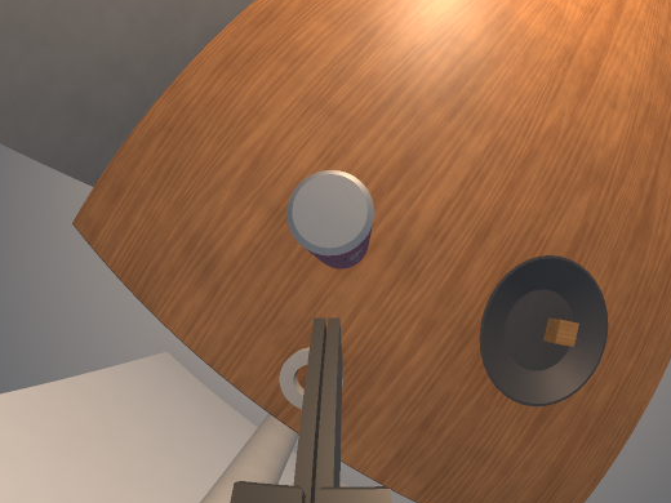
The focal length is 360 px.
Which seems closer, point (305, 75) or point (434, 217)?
point (434, 217)

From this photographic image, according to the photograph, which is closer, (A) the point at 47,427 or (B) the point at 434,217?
(B) the point at 434,217

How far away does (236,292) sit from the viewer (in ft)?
1.132

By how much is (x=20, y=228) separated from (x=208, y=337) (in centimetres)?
134.3

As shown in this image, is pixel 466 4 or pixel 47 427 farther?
pixel 47 427

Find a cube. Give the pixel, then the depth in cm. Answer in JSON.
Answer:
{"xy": [561, 332], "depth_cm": 29.1}

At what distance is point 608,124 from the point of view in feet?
1.110

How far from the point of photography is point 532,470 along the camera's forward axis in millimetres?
302

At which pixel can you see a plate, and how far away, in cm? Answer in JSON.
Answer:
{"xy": [525, 326], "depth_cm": 31.8}

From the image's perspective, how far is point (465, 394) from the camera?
31.9 centimetres

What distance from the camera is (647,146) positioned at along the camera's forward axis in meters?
0.331

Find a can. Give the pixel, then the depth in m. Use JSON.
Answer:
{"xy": [332, 217], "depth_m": 0.210}

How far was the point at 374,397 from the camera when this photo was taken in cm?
32.5

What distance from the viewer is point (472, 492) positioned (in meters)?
0.304

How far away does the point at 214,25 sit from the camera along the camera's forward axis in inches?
24.10

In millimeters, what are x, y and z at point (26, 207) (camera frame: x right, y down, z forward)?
(-1236, -160, 1051)

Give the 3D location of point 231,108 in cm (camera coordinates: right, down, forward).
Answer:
(-11.9, -15.7, 36.9)

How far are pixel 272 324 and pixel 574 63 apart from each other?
1.605ft

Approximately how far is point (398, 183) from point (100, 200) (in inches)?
13.77

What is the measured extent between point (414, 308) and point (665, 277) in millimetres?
335
